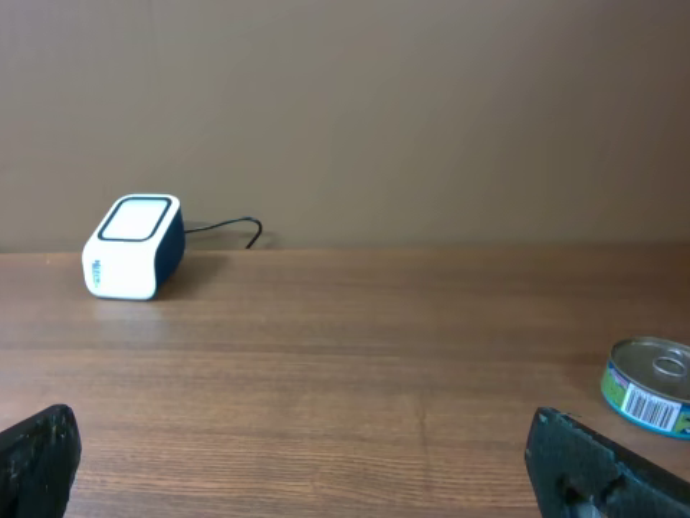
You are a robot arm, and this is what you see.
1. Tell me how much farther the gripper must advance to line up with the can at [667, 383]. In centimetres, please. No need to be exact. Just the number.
19
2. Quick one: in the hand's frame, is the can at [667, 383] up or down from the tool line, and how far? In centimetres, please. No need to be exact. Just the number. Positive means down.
15
